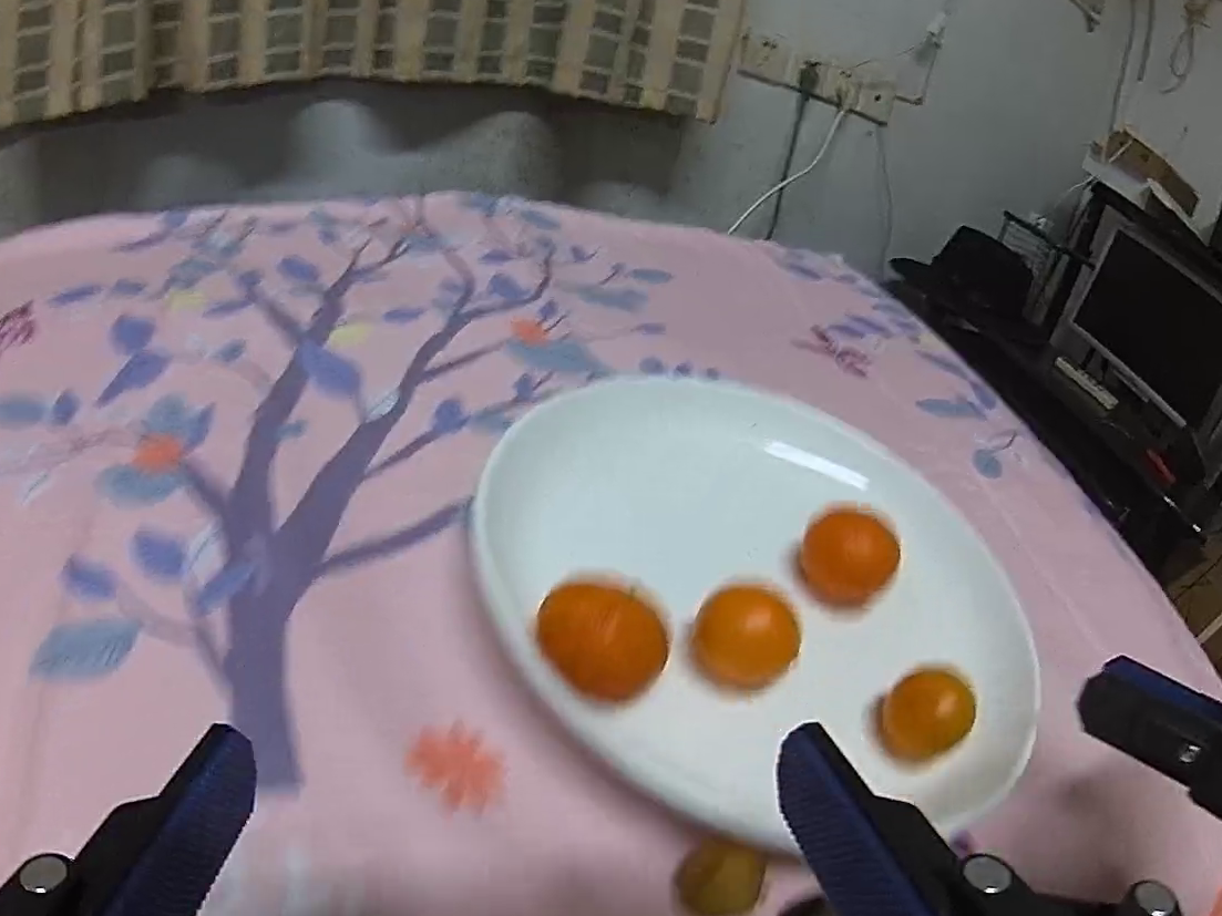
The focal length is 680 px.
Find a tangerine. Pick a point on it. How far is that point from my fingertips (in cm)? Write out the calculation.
Where the fingertips would meet: at (513, 726), depth ≈ 13.1 cm
Tangerine: at (607, 641), depth ≈ 20.3 cm
Ahead = object depth - fingertip depth = 20.3 - 13.1 = 7.2 cm
Right of the fingertips ≈ 2.8 cm
Down from the fingertips ≈ -0.7 cm
Straight-line distance = sqrt(ahead^2 + right^2 + down^2) = sqrt(7.2^2 + 2.8^2 + (-0.7)^2) = 7.8 cm
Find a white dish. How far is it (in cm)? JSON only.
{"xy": [680, 486], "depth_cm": 31.7}
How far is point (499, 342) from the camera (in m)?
0.393
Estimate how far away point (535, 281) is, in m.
0.457
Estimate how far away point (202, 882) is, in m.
0.086
